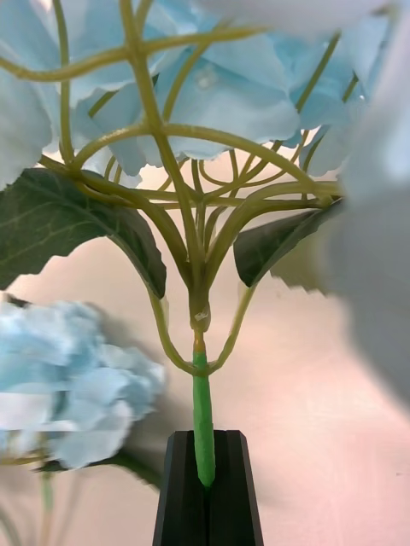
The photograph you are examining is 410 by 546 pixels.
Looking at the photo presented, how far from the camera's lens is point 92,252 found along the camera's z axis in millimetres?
231

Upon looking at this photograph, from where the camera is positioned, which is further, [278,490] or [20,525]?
[20,525]

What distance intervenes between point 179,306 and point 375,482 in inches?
5.34

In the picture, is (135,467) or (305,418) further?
(135,467)

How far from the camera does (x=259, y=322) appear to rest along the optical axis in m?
0.185

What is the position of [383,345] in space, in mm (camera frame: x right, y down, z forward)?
(88, 34, 160)

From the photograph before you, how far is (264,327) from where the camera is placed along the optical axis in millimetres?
183

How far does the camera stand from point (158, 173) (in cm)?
20.8

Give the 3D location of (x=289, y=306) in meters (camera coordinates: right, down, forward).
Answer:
(0.047, 0.017, 0.177)

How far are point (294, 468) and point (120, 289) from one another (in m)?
0.147

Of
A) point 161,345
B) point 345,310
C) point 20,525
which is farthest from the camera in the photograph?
point 20,525

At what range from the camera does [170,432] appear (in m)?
0.212

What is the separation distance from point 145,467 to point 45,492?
0.347 ft

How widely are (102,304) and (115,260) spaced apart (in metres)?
0.033

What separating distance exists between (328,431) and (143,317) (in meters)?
0.124

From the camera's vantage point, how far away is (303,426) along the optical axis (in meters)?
0.177

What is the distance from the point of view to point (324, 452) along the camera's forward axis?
173mm

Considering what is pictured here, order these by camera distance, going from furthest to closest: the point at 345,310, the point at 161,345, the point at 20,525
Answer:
the point at 20,525, the point at 161,345, the point at 345,310

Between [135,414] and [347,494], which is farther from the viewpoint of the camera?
[135,414]

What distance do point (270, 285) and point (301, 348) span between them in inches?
1.45

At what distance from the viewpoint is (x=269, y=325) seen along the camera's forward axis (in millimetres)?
182

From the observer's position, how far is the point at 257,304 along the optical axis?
185 mm

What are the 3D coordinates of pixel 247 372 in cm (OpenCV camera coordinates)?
(2.6, 5.5, 18.9)
